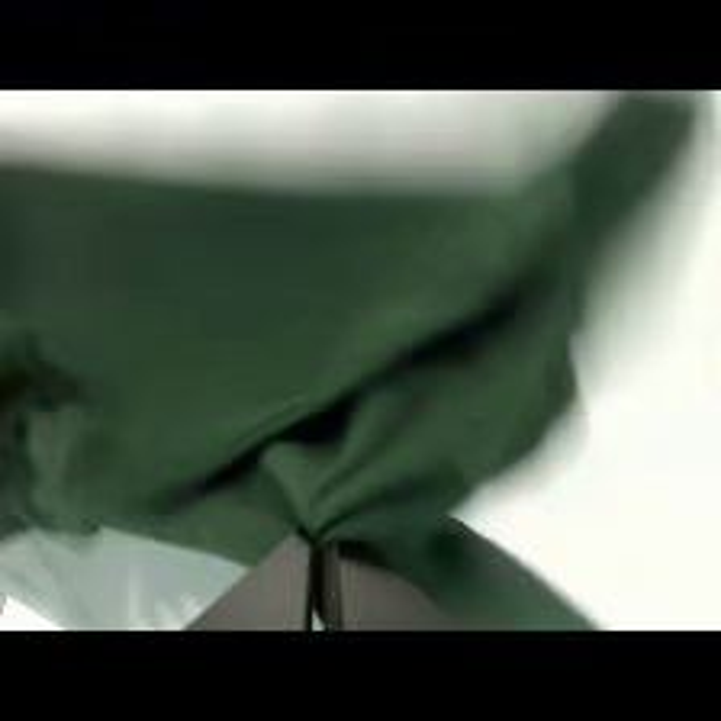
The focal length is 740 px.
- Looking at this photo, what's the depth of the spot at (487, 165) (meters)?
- 0.329 meters
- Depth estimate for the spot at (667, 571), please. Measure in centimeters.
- 31.7 centimeters
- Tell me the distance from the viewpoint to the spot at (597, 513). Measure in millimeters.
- 328 millimeters
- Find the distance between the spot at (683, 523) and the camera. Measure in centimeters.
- 31.2 centimeters
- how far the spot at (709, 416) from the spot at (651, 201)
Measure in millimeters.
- 93 millimeters
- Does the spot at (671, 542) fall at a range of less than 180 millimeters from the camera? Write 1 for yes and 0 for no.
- 0
